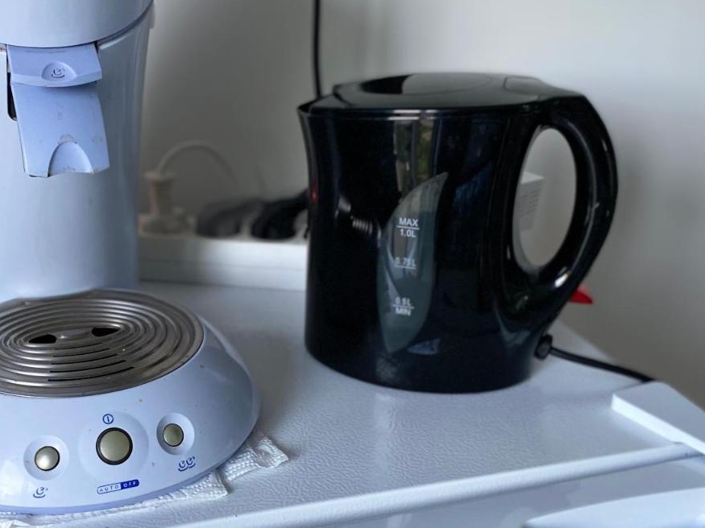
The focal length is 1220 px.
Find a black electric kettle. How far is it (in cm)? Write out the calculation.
Location: (441, 227)
Endpoints: (383, 383), (494, 76)
Span in pixels = √((494 - 383)² + (383 - 76)²) = 326 px
Actual span ≈ 20.2 cm
Distance from the camera = focal length × actual span / span in pixels = 1220 × 20.2 / 326 = 75.6 cm
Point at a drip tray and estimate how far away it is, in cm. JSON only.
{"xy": [72, 344], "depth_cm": 67.9}
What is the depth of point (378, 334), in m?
0.762
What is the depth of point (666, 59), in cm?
108.5
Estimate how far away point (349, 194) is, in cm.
76.3
